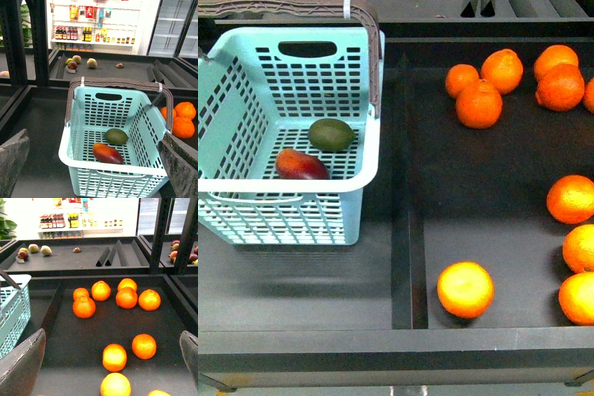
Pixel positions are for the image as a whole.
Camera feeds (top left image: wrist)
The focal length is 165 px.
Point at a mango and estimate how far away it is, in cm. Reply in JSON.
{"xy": [108, 153], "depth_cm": 52.5}
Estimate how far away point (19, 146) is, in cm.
8.8
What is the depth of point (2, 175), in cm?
7.5
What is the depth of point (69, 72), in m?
1.333
